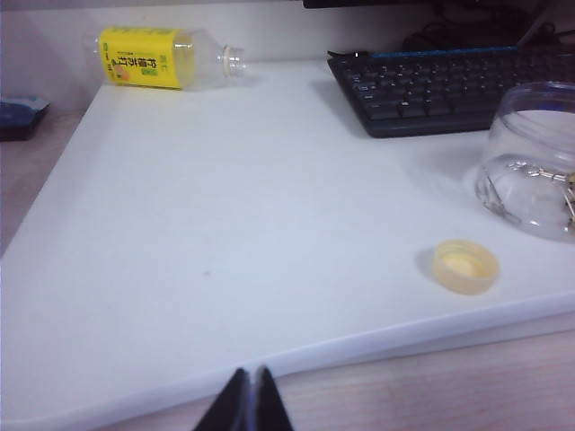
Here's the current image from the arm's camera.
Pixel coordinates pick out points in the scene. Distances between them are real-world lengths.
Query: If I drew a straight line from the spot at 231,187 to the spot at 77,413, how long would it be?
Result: 177 millimeters
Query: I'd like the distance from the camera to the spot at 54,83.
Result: 529 millimeters
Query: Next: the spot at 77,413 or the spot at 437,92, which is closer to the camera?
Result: The spot at 77,413
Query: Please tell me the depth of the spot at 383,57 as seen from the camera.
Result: 454 millimeters
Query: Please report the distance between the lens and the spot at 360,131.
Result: 386 millimeters
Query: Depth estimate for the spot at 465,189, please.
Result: 307 millimeters
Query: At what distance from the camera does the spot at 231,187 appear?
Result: 307 millimeters
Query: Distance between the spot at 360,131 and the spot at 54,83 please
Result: 410 millimeters
